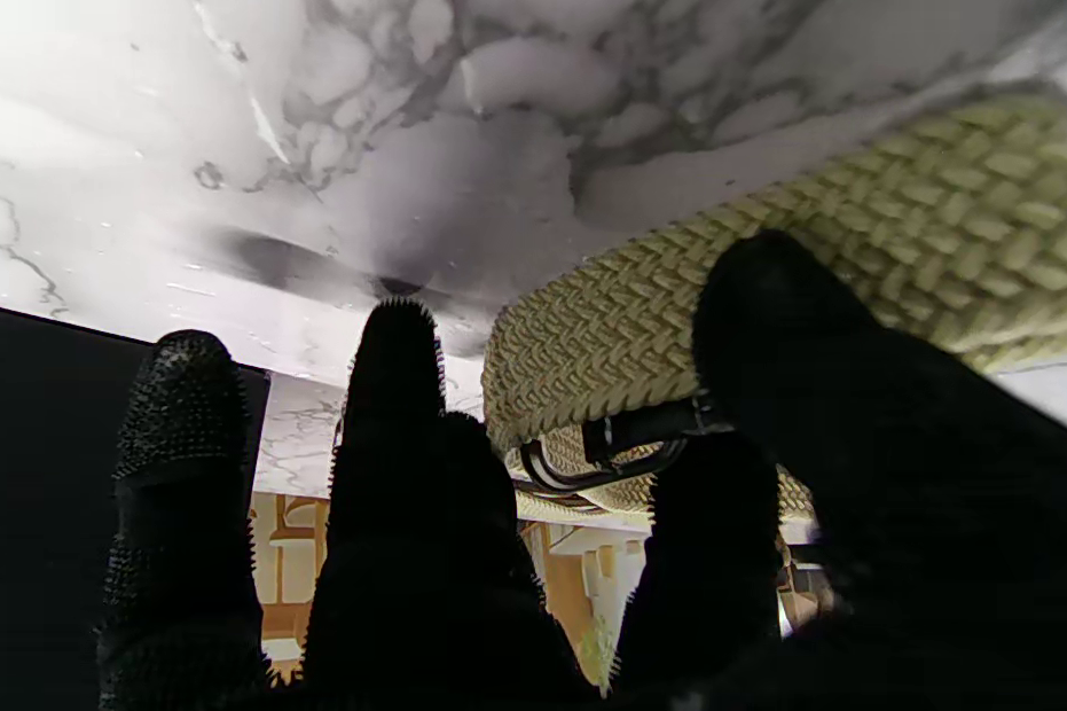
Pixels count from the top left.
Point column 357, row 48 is 0.0 cm above the table.
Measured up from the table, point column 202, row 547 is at 5.7 cm.
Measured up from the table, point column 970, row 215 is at 1.5 cm.
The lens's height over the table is 6.2 cm.
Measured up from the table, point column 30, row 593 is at 6.6 cm.
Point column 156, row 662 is 7.3 cm above the table.
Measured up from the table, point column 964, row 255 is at 2.0 cm.
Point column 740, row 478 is 4.2 cm above the table.
